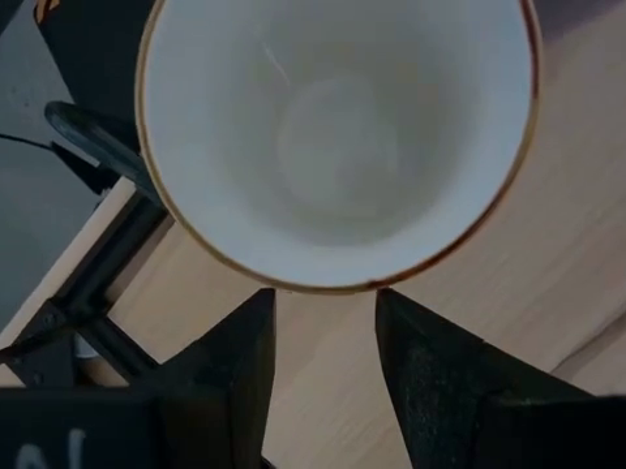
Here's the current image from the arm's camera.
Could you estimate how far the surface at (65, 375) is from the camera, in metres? About 0.266 metres.
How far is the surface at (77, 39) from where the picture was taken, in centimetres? About 26.5 centimetres.
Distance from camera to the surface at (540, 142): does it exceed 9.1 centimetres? Yes.
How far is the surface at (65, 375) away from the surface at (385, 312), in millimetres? About 256 millimetres.
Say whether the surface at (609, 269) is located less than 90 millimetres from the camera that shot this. No.
